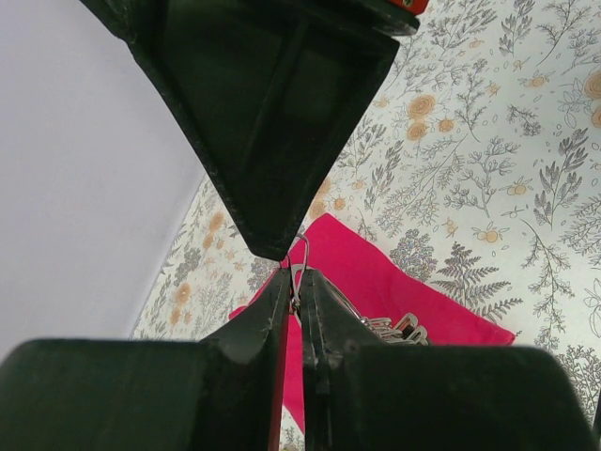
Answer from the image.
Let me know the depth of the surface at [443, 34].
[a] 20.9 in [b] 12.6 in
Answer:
a
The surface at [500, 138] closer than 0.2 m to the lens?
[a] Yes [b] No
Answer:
b
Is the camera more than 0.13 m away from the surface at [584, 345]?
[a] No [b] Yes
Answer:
b
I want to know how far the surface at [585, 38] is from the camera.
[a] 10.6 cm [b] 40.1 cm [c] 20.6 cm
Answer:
b
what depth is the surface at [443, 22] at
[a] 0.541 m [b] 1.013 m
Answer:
a
